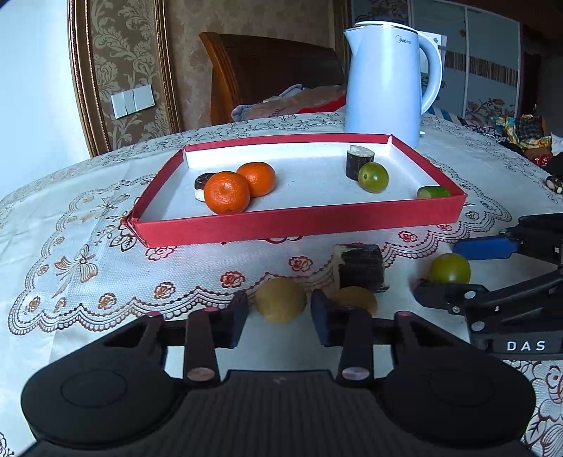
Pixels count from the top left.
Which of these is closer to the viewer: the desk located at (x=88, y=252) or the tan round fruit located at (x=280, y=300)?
tan round fruit
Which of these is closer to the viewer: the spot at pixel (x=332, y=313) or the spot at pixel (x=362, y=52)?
spot at pixel (x=332, y=313)
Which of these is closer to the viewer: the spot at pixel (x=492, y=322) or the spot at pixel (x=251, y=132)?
spot at pixel (x=492, y=322)
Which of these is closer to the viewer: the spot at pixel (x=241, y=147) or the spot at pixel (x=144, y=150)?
spot at pixel (x=241, y=147)
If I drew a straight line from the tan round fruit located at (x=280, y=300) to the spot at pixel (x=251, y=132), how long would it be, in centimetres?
44.0
